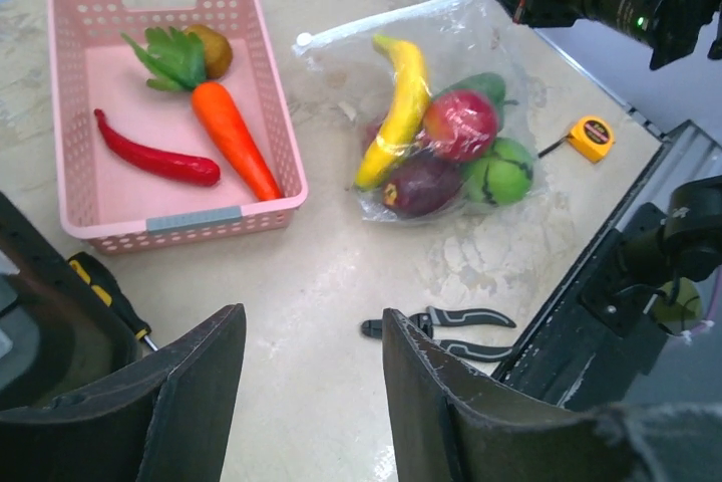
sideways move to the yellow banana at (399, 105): 7.5 centimeters to the right
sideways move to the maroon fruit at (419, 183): 9.7 centimeters to the right
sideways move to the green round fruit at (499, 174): 18.6 centimeters to the right
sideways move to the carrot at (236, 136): 9.9 centimeters to the left
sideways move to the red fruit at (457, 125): 13.1 centimeters to the right
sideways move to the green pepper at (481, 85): 17.0 centimeters to the right
